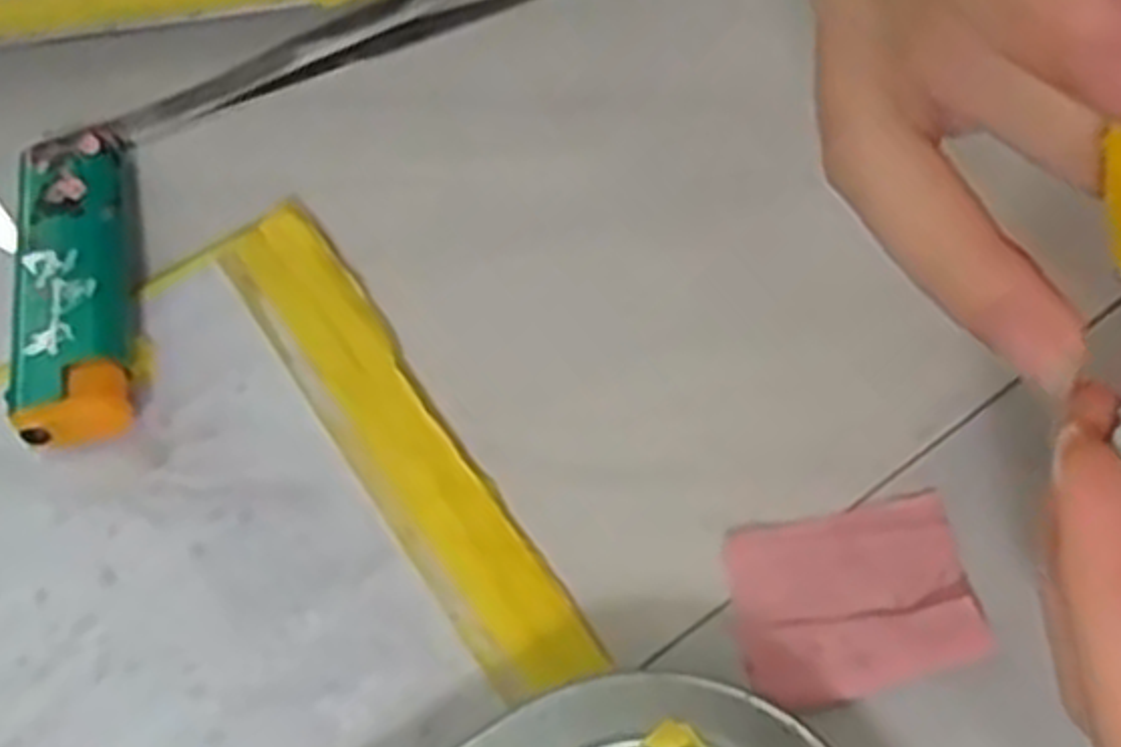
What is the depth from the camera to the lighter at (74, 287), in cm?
29.0
